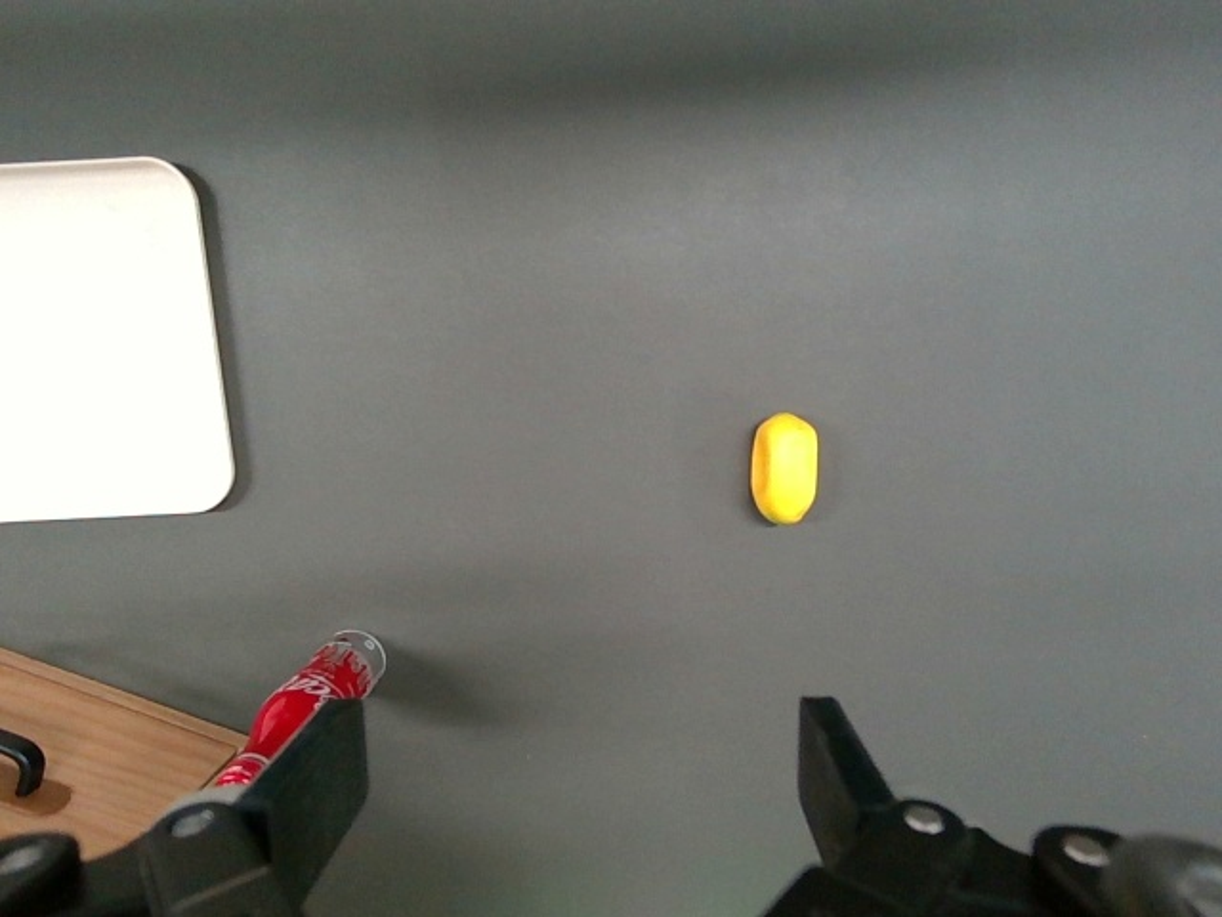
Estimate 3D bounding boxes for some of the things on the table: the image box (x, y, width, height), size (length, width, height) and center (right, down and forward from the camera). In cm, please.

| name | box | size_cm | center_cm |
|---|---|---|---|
| yellow oval object | [750, 413, 69, 110] | [8.4, 4.7, 3.8] | [13.0, 0.7, 56.1] |

